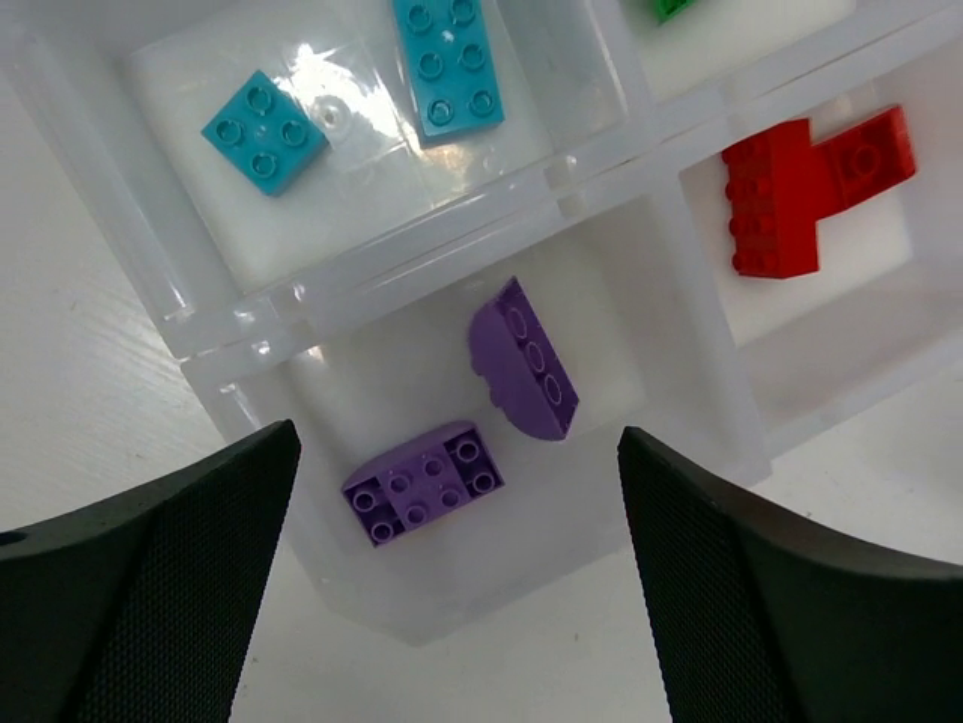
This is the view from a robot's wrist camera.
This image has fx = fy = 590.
If something is placed just left of the top teal brick at (x=453, y=79) in the picture, is it on the side of the top teal brick at (x=453, y=79) that faces the red lego at (x=790, y=181)?
Answer:
no
If someone said the camera shows the red lego at (x=790, y=181) on the gripper's right, would you agree or disagree?
Answer:
agree
